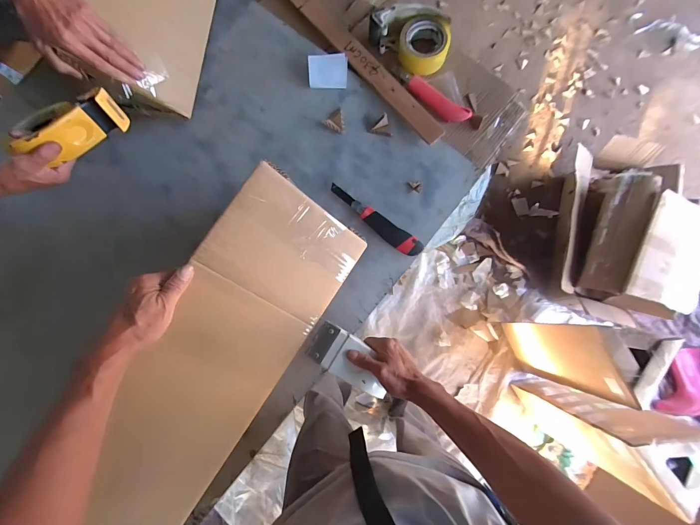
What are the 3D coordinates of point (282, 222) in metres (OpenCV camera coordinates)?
(-0.100, -0.058, 0.465)

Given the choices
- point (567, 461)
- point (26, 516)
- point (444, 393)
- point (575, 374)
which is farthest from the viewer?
point (567, 461)

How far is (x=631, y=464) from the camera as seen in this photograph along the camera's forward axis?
784mm

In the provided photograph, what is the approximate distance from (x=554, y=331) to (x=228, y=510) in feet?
4.52

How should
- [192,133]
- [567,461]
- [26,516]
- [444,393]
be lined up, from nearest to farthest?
[26,516]
[444,393]
[192,133]
[567,461]

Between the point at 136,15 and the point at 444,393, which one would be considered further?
the point at 136,15

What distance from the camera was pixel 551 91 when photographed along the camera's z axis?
1524 millimetres

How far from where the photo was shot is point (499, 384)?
1.26 metres

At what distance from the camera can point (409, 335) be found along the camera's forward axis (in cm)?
131.3

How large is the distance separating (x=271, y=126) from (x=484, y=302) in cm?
107.9

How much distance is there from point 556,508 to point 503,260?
45.18 inches

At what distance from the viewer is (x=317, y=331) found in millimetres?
517

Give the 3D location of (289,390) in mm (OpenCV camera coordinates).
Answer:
(-114, 237, 589)

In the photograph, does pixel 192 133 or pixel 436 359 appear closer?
pixel 192 133

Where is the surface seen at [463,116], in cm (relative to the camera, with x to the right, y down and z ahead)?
(23.4, -30.0, 65.1)

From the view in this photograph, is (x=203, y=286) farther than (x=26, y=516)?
Yes

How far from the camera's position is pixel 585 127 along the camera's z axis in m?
1.52

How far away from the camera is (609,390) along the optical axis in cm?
82.2

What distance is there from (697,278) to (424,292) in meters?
0.88

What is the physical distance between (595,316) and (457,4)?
1599 millimetres

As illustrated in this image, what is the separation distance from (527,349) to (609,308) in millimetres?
330

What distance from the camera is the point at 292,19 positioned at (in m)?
0.68

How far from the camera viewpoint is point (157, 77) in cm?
59.6
